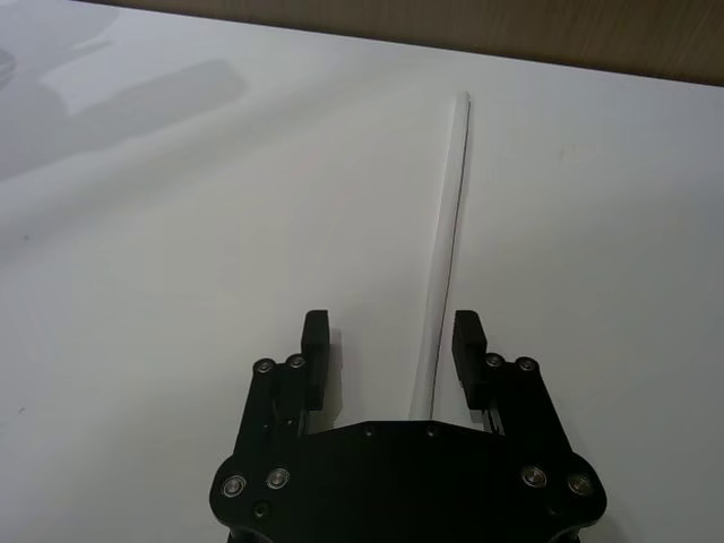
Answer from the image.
nearer the camera, the straw located at [449, 208] or pixel [227, 337]: pixel [227, 337]
camera-to-pixel [434, 255] distance (mm): 220
depth at pixel [336, 158] (mm): 261
depth of pixel [22, 365] (mm): 181
